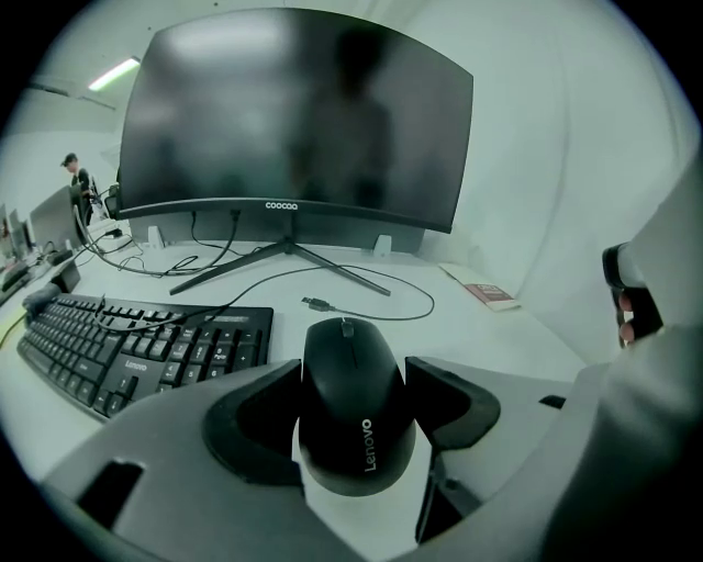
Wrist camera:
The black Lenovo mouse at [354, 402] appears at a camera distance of 81 mm.
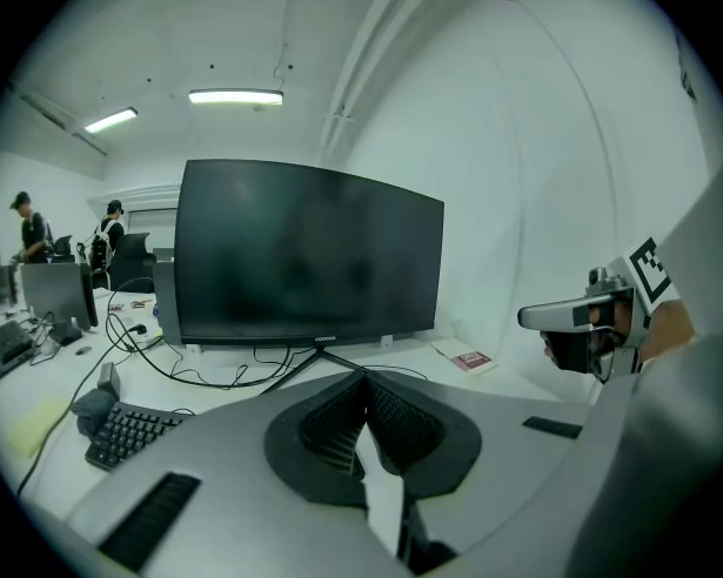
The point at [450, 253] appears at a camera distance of 704 mm.
